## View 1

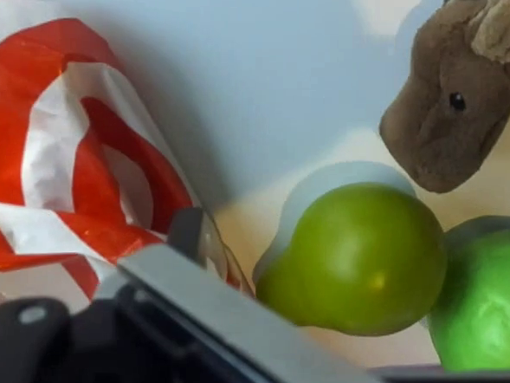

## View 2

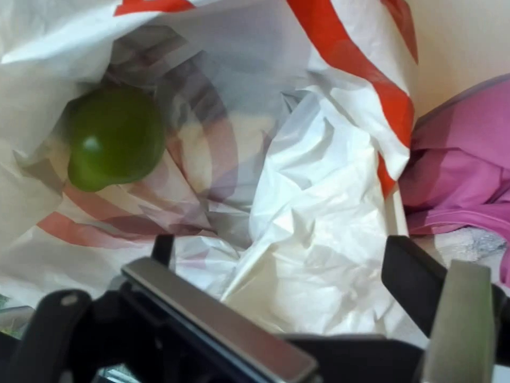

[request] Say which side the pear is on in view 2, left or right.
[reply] left
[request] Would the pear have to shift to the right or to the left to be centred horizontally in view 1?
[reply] left
